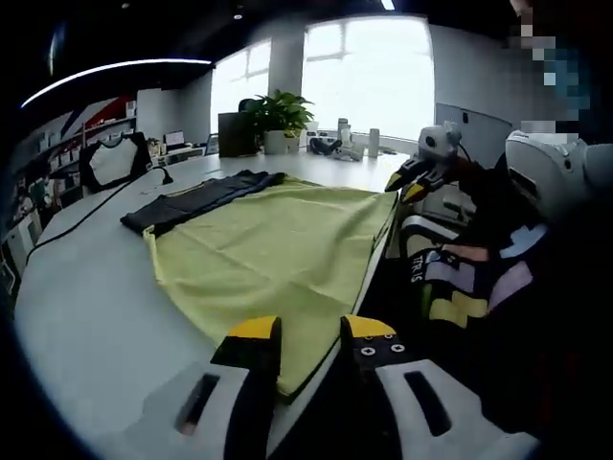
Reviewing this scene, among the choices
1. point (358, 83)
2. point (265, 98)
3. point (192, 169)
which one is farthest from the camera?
point (358, 83)

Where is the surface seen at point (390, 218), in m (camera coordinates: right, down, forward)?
(0.109, -0.014, 0.272)

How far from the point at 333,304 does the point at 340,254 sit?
0.062 m

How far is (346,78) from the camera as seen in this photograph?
202.1 cm

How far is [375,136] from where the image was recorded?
1.020 metres

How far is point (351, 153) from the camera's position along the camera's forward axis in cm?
84.5

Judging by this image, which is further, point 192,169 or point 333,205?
point 192,169

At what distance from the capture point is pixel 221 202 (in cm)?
30.2

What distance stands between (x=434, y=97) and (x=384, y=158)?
146.7 centimetres

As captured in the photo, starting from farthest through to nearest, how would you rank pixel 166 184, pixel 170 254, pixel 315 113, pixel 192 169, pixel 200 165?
1. pixel 315 113
2. pixel 200 165
3. pixel 192 169
4. pixel 166 184
5. pixel 170 254

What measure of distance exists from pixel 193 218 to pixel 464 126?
223.2 centimetres

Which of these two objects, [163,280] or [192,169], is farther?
[192,169]

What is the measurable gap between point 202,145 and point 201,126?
130.2 cm

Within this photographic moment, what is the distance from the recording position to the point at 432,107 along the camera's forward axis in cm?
167.2

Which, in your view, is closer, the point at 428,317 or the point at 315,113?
the point at 428,317

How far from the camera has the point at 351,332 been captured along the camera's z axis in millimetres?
91

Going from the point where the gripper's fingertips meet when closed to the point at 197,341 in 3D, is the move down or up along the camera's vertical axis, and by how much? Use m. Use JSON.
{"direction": "down", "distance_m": 0.022}

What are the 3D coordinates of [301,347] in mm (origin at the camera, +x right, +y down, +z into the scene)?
(-8, 70, 102)

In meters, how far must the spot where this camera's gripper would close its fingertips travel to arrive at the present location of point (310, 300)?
0.009

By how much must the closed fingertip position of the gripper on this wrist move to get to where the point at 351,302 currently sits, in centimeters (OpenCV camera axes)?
(2.9, 0.2, 0.9)

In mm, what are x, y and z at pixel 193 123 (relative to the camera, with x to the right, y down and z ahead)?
(-2883, -2511, 3702)

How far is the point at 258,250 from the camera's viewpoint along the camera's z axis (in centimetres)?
19.1

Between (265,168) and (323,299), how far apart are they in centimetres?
56.2

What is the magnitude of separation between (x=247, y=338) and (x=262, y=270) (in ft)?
0.276

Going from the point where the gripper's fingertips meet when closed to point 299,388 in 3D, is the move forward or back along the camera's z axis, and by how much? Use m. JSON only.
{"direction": "back", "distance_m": 0.045}

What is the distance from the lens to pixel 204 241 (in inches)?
7.96

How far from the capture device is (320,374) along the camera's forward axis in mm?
89
